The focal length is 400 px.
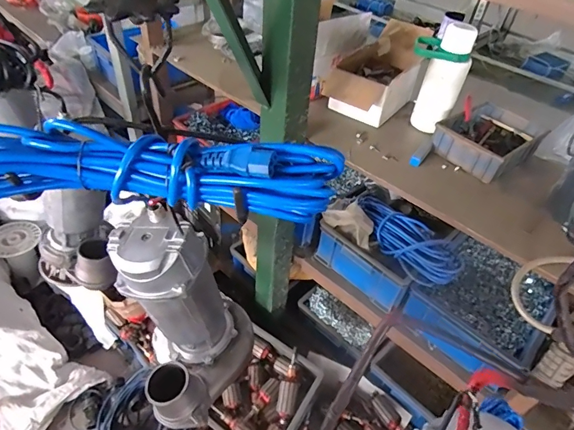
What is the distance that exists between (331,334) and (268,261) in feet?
1.202

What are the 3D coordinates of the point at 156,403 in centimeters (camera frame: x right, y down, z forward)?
(-20.7, 29.9, 63.0)

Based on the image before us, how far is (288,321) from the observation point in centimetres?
143.9

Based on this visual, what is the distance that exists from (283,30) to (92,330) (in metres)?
1.396

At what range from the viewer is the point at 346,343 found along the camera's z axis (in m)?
1.309

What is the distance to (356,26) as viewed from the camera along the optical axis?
3.557ft

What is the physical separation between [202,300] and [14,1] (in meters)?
2.523

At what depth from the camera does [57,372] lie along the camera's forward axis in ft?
4.739

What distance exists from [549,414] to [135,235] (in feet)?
3.320

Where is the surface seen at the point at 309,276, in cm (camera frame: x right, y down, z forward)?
(8.4, 22.8, 145.6)

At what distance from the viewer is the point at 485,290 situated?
1119mm

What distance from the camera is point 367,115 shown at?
3.332ft

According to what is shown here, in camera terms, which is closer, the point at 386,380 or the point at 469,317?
the point at 469,317

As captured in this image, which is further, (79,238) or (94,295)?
(94,295)

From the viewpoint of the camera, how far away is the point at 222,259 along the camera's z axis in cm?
166.3

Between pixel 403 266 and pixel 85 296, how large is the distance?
128.2 cm

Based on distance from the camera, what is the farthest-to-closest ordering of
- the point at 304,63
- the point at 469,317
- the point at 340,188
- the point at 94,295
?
the point at 94,295
the point at 340,188
the point at 469,317
the point at 304,63

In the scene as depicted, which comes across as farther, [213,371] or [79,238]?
[79,238]

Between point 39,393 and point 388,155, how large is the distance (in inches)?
57.69

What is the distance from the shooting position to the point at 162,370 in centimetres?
68.2

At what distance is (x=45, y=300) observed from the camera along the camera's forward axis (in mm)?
1732

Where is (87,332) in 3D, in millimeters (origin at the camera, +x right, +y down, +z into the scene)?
(-797, 470, 1586)

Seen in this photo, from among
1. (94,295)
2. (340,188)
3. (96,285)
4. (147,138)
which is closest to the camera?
(147,138)
